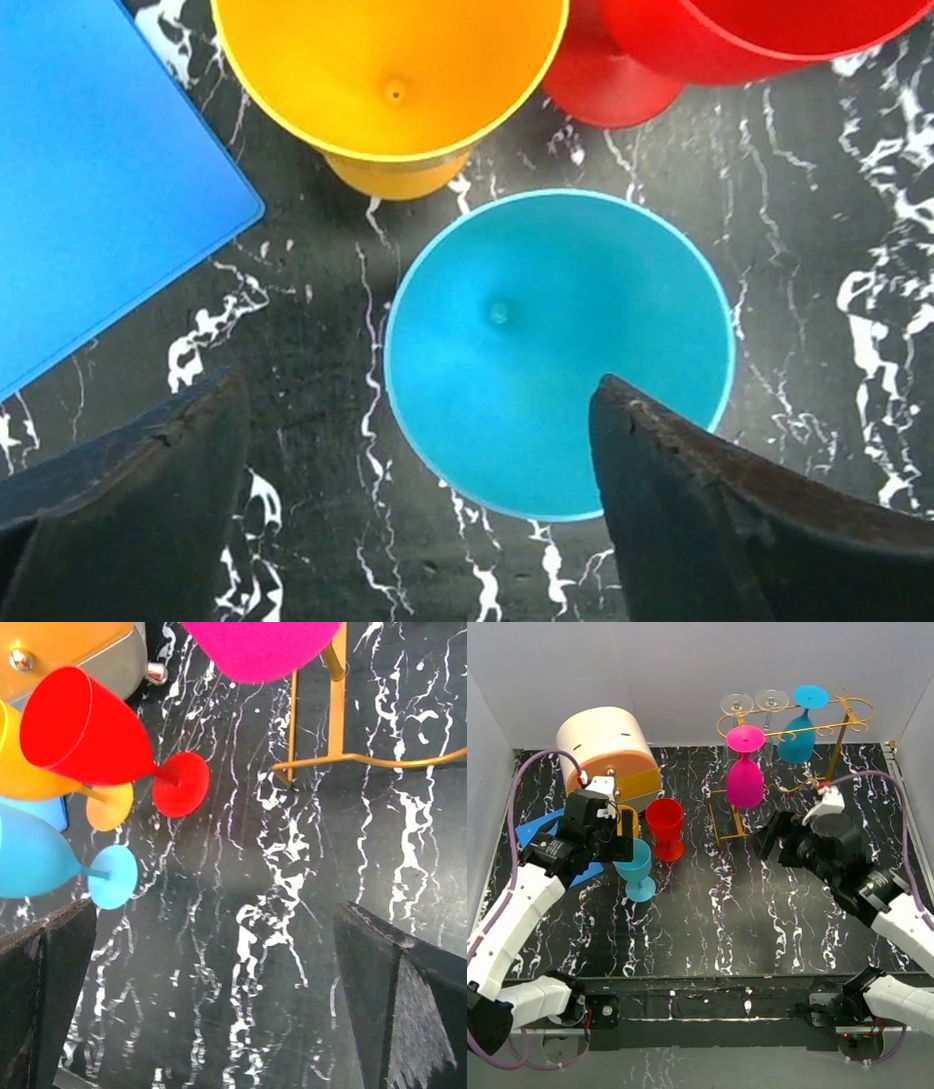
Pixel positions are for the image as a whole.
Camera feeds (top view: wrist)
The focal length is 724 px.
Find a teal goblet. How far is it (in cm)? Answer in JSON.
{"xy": [549, 344], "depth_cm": 26.6}
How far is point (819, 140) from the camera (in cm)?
33.7
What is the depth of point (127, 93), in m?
0.320
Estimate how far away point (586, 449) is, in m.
0.206
